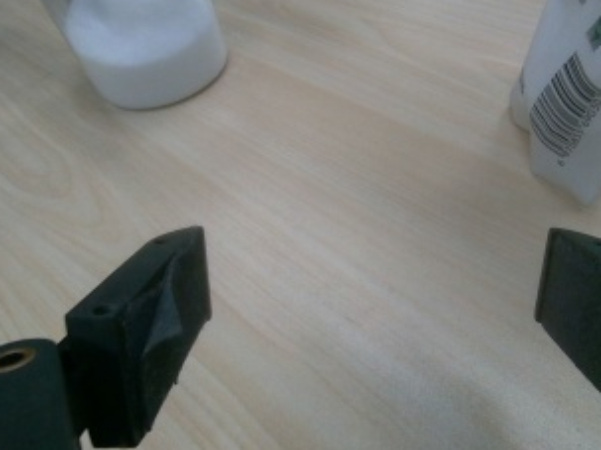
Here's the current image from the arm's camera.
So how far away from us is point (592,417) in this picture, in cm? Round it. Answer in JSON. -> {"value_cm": 11}
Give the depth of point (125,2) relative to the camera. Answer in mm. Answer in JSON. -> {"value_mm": 202}
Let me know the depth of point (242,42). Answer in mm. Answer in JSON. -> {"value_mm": 274}
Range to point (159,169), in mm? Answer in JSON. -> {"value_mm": 212}
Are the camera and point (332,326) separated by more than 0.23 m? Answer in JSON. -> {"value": false}
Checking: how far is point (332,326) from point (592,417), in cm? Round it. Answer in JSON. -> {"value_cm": 8}
